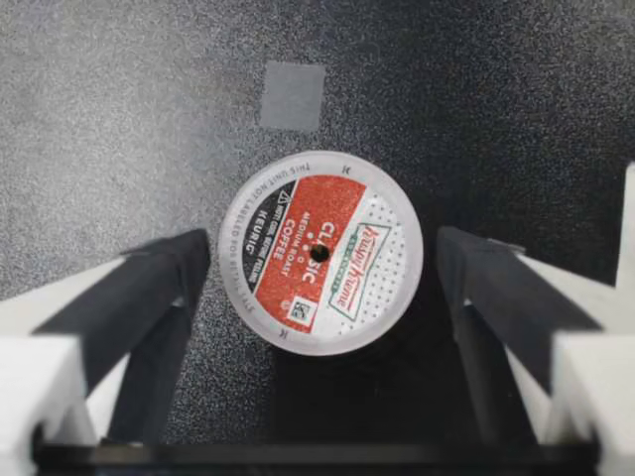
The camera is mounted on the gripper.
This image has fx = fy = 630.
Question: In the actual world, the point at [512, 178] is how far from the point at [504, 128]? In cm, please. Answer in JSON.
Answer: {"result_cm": 1.5}

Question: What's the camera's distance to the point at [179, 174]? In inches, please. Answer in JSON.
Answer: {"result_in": 7.8}

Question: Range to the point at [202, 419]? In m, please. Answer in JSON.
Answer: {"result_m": 0.196}

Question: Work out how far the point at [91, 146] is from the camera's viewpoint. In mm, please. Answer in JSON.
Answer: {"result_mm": 200}

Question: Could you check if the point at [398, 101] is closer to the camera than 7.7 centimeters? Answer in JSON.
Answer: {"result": false}

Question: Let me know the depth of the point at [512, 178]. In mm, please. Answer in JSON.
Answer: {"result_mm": 189}

